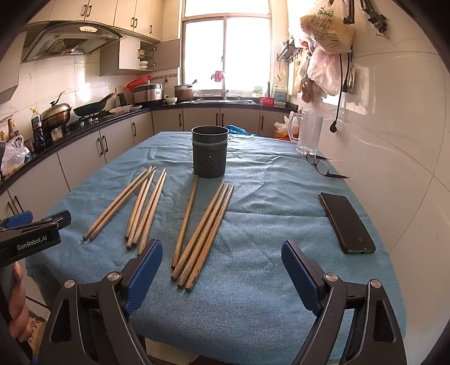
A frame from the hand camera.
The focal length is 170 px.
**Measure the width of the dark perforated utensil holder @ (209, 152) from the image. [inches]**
2.9in.

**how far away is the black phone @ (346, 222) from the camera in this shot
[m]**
0.250m.

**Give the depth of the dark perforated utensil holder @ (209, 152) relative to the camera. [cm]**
34.7cm.

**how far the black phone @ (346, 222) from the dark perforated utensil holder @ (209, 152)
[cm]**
30.0cm.

